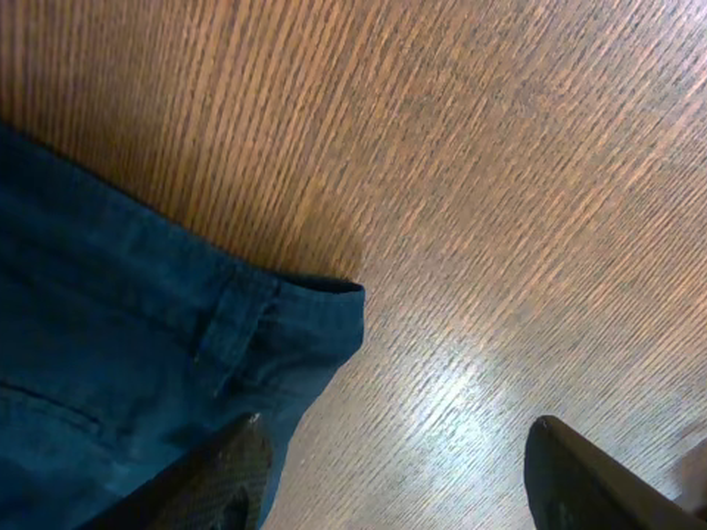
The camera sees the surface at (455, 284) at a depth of 146 millimeters.
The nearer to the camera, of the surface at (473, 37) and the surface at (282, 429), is the surface at (473, 37).
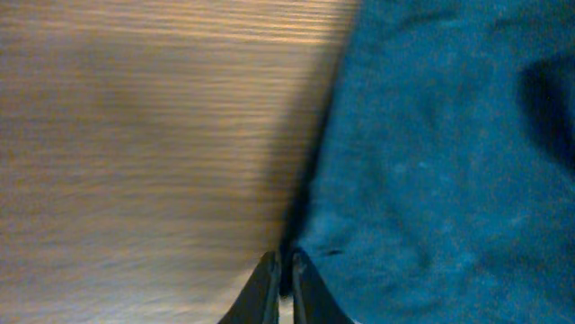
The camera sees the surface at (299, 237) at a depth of 110 millimeters.
